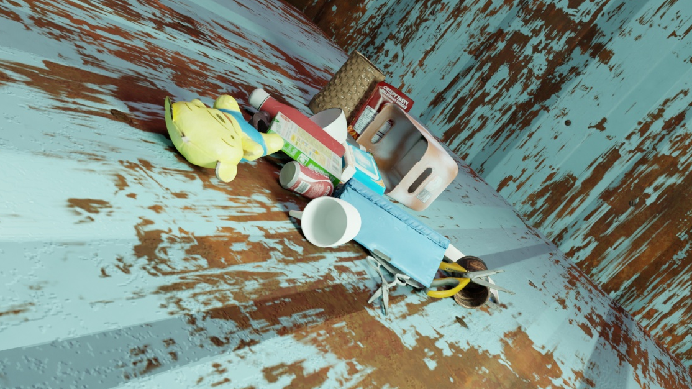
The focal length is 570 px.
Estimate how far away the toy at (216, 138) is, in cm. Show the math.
Edge pixels: (164, 99), (283, 145)
True size across the line of sight ≈ 20.1 cm
Size in pixels = √((283 - 164)² + (145 - 99)²) = 128 px
Distance from the camera = focal length × true size / size in pixels = 570 × 20.1 / 128 = 89.5 cm
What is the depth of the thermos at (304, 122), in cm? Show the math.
Edge pixels: (250, 94), (344, 151)
True size across the line of sight ≈ 24.2 cm
Size in pixels = √((344 - 250)² + (151 - 94)²) = 110 px
Distance from the camera = focal length × true size / size in pixels = 570 × 24.2 / 110 = 125.4 cm
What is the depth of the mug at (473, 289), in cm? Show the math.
Edge pixels: (471, 256), (471, 308)
True size across the line of sight ≈ 11.2 cm
Size in pixels = 308 - 256 = 52 px
Distance from the camera = focal length × true size / size in pixels = 570 × 11.2 / 52 = 122.8 cm
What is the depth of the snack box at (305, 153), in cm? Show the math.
Edge pixels: (270, 122), (341, 175)
True size across the line of sight ≈ 17.6 cm
Size in pixels = √((341 - 270)² + (175 - 122)²) = 89 px
Distance from the camera = focal length × true size / size in pixels = 570 × 17.6 / 89 = 112.7 cm
